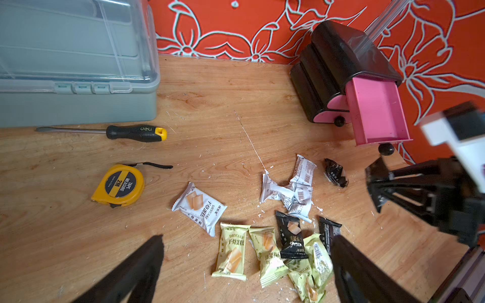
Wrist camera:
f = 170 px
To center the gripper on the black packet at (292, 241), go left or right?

right

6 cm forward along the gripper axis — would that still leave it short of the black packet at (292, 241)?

yes

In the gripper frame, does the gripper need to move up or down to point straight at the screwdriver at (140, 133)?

down

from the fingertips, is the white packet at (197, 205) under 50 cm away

yes

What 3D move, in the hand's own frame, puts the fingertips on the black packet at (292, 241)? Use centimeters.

right by 8.5 cm, then down by 19.2 cm, then forward by 13.7 cm

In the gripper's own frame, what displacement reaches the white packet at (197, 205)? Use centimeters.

left by 8.1 cm, then down by 13.0 cm, then forward by 15.7 cm

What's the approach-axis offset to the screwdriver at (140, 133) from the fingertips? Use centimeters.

~23.0 cm

